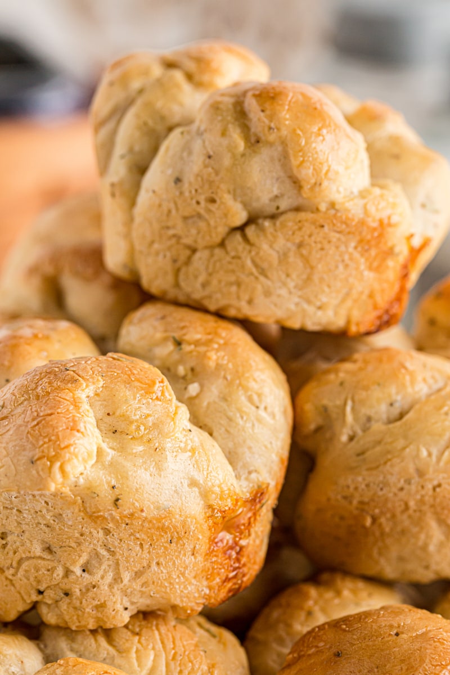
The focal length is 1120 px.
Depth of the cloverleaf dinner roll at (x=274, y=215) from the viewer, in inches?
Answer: Approximately 9.1 in.
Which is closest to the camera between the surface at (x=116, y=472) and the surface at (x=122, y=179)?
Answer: The surface at (x=116, y=472).
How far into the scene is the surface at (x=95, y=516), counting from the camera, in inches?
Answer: Approximately 7.8 in.
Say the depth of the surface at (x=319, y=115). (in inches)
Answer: Approximately 8.8 in.
